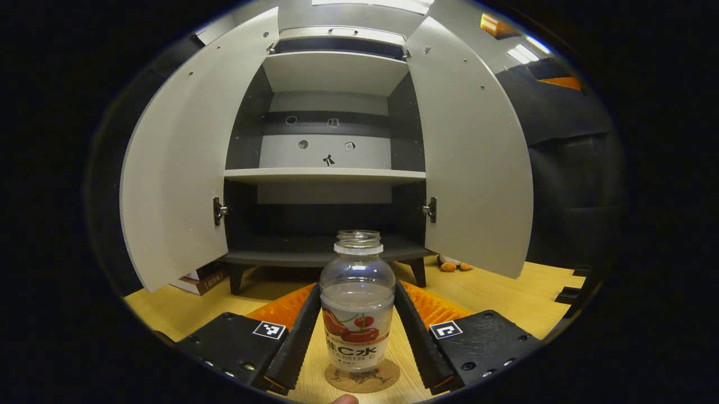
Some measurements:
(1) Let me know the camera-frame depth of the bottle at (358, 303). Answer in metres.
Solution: I'd say 0.101 metres.
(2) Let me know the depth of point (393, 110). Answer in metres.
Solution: I'd say 0.558 metres.
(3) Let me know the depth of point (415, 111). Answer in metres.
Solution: I'd say 0.408 metres.
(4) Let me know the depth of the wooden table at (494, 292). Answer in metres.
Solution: I'd say 0.315 metres.
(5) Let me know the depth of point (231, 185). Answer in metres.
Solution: I'd say 0.326 metres.
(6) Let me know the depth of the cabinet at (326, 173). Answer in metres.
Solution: I'd say 0.339 metres.
